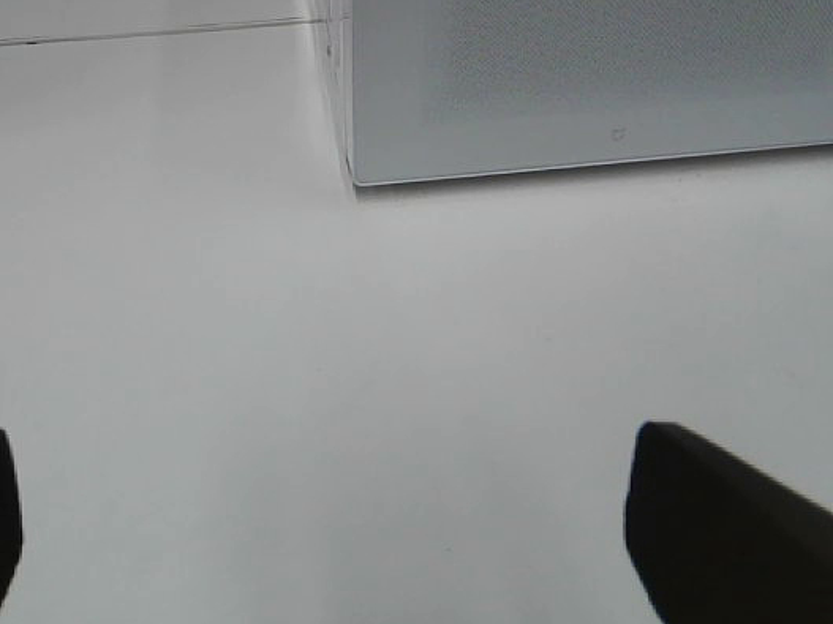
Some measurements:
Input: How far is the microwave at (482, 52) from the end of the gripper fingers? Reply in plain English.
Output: The gap from the gripper tips to the microwave is around 37.7 cm.
